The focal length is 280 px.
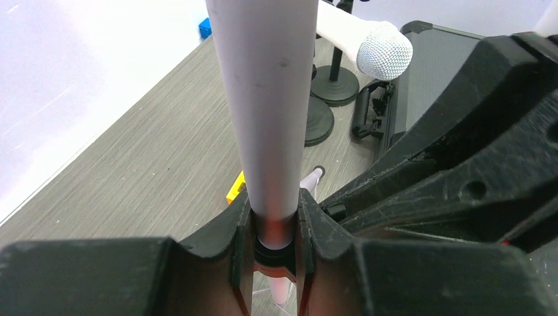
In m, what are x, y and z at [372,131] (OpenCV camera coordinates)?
(0.154, -0.044, 0.468)

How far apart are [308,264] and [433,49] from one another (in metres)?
0.520

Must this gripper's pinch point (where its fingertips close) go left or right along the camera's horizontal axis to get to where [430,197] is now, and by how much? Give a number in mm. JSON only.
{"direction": "right", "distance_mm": 68}

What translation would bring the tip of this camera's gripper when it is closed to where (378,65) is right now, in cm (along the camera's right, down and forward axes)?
(9.2, -10.1, 10.3)

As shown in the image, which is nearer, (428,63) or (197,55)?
(428,63)

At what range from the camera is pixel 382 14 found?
66.7cm

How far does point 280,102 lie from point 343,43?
0.250 metres

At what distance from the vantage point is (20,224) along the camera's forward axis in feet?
1.410

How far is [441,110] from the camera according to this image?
5.07 inches

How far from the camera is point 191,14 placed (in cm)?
65.8

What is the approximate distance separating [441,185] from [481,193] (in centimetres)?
1.4

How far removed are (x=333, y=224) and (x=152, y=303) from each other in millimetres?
69

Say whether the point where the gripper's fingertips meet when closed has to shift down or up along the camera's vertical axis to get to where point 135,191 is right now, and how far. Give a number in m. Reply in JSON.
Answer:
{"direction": "down", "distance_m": 0.036}

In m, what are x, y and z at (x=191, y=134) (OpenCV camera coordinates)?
(-0.161, -0.044, 0.523)

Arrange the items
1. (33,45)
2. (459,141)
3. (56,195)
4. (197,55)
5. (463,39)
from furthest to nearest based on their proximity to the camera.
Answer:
1. (197,55)
2. (463,39)
3. (56,195)
4. (33,45)
5. (459,141)

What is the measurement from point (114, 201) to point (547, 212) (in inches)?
19.76

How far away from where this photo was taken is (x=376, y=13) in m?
0.672

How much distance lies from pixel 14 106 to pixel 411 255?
1.825 feet

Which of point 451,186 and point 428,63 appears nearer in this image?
point 451,186

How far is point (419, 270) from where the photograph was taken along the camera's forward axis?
0.032 meters

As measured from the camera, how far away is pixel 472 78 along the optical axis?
0.117 metres

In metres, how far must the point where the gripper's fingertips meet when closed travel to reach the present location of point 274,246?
0.029

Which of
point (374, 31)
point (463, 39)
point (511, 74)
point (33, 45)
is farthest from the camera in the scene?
point (463, 39)

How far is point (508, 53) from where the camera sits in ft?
0.348

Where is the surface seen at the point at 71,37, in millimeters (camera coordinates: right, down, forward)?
(-328, -192, 444)

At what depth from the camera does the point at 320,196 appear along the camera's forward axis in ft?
1.484

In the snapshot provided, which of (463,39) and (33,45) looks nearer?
(33,45)
